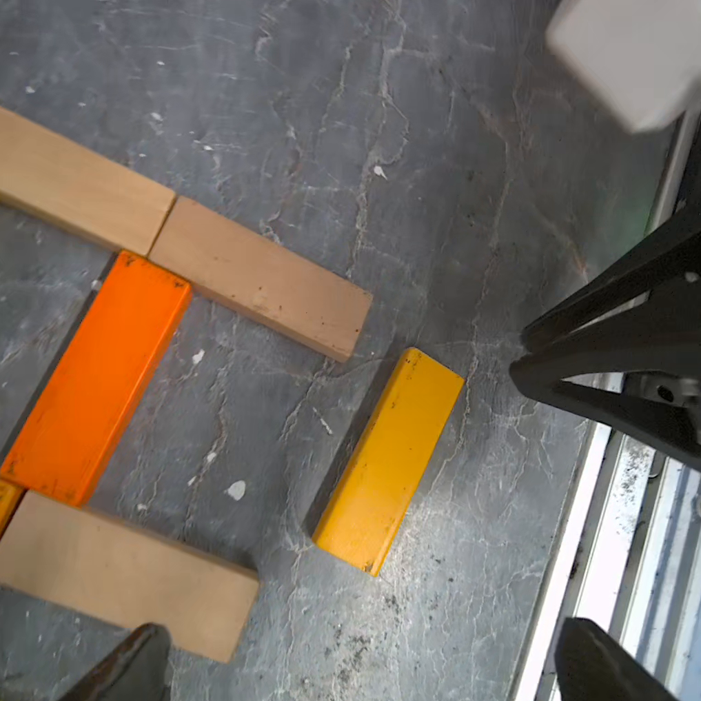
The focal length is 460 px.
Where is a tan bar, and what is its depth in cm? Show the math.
Position in the image: (122, 572)
Edge pixels: (3, 533), (247, 619)
Size in pixels = √((247 − 3)² + (619 − 533)²) = 259 px
Actual size ≈ 8.9 cm
Depth = focal length × actual size ÷ size in pixels = 460 × 8.9 ÷ 259 = 15.8 cm
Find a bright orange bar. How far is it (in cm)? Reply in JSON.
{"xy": [96, 378], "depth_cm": 17.3}
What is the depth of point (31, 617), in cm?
17.0
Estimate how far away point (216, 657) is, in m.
0.172
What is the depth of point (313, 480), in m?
0.204
